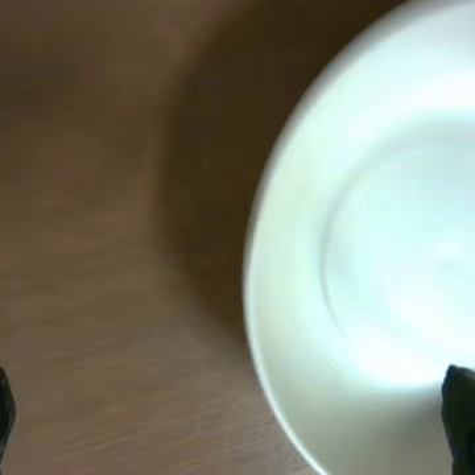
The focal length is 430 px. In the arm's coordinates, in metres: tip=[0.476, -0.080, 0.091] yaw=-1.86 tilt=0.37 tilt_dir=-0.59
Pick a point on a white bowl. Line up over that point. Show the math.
White bowl: pixel (454, 169)
Where the gripper would land: (193, 299)
Offset right in the image ≈ 0.119 m
Offset up in the image ≈ 0.059 m
Image right, in the arm's axes = (cos(yaw), sin(yaw)) = (cos(-1.86), sin(-1.86)) = (-0.285, -0.958)
Image up, in the arm's axes = (-sin(yaw), cos(yaw)) = (0.958, -0.285)
Move = offset right × image right + offset up × image up = 0.119 × (-0.285, -0.958) + 0.059 × (0.958, -0.285) = (0.023, -0.131) m
Target = tip + move = (0.476, -0.080) + (0.023, -0.131) = (0.499, -0.211) m
Distance to move = √(0.023² + (-0.131)²) = 0.133 m
Lined up before the move (within 0.02 m)? 0.133 ≥ 0.02, so no
